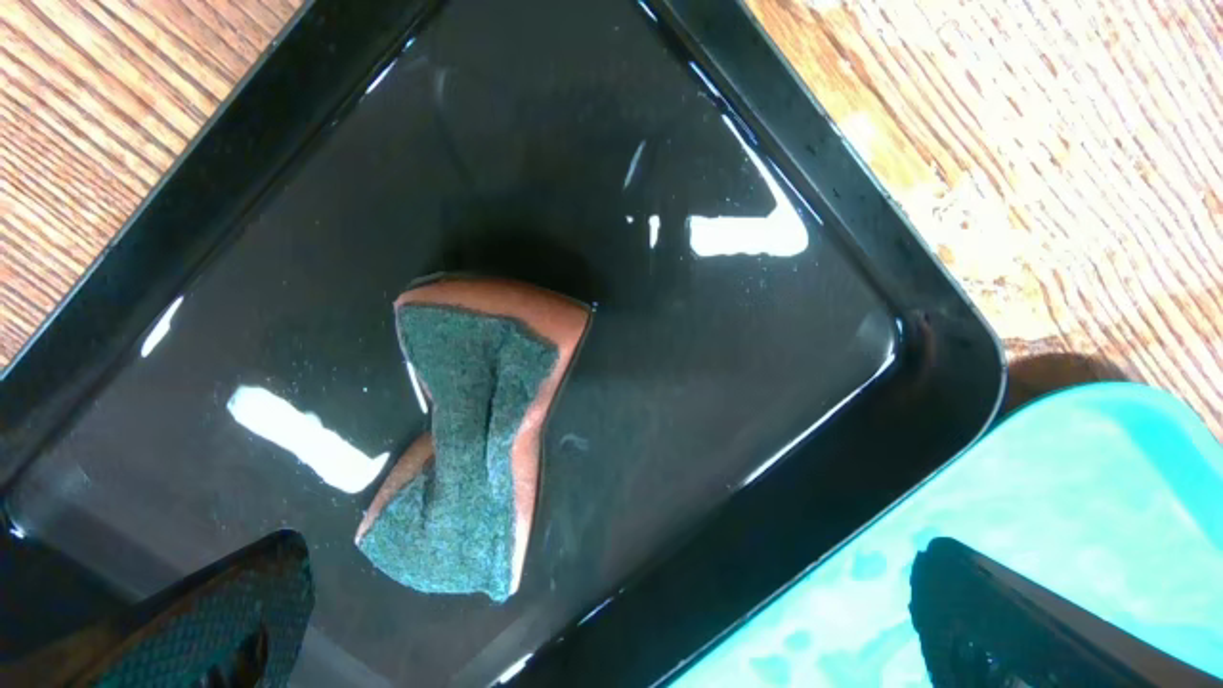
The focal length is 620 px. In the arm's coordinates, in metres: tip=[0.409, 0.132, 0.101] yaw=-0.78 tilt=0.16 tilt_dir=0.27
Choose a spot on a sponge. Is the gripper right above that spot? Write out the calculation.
Sponge: pixel (490, 331)
Spot straight below the gripper: (584, 351)
Error right in the image ≈ -0.025 m
Error up in the image ≈ 0.015 m
Image right, in the arm's axes = (cos(yaw), sin(yaw)) = (cos(-0.78), sin(-0.78)) = (0.711, -0.703)
Image up, in the arm's axes = (-sin(yaw), cos(yaw)) = (0.703, 0.711)
Move = error right × image right + error up × image up = -0.025 × (0.711, -0.703) + 0.015 × (0.703, 0.711) = (-0.007, 0.028) m
Goal = tip + move = (0.409, 0.132) + (-0.007, 0.028) = (0.402, 0.160) m
Length of the move = √((-0.007)² + 0.028²) = 0.029 m
Lined up (within 0.02 m)? 0.029 ≥ 0.02, so no
